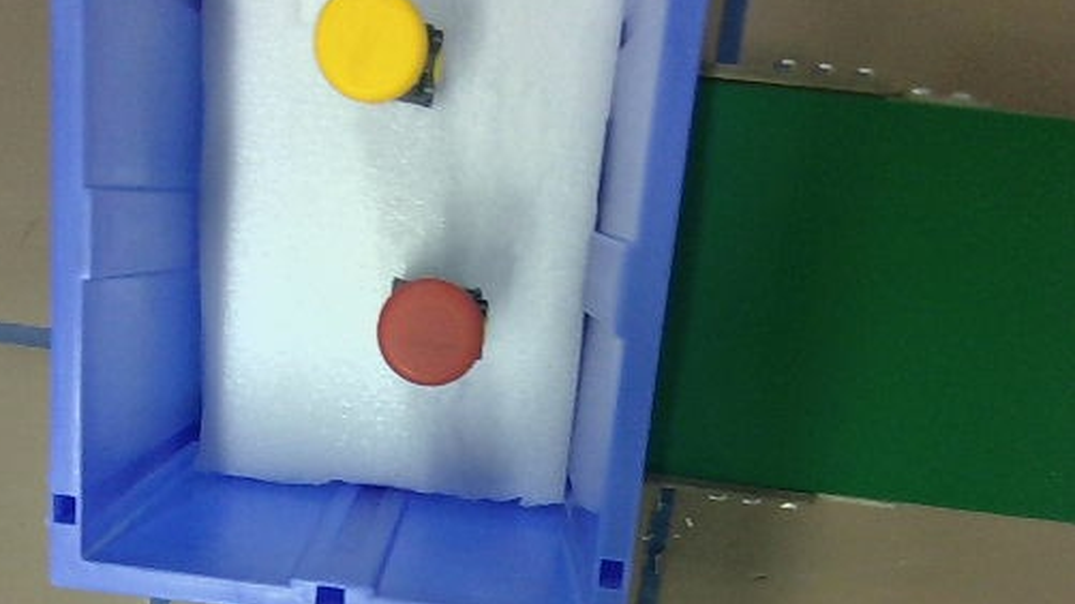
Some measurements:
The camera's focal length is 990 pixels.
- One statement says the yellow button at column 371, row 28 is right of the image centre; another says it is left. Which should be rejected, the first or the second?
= the first
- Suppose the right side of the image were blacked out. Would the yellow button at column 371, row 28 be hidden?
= no
